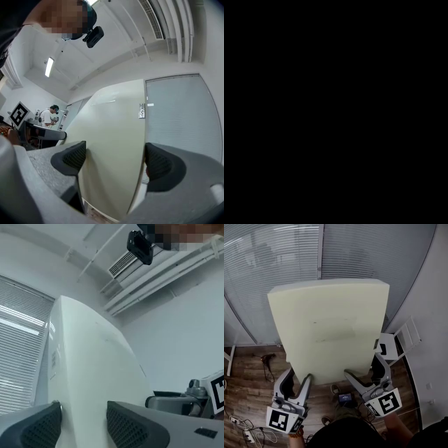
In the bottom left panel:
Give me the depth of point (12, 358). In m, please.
0.599m, roughly.
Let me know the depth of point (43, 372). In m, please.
It's roughly 0.765m from the lens.
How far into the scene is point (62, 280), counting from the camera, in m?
The camera is 1.438m from point (62, 280).
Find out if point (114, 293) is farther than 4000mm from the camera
nope
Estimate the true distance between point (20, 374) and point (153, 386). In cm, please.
Looks like 153.5cm.
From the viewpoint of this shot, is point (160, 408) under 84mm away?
nope
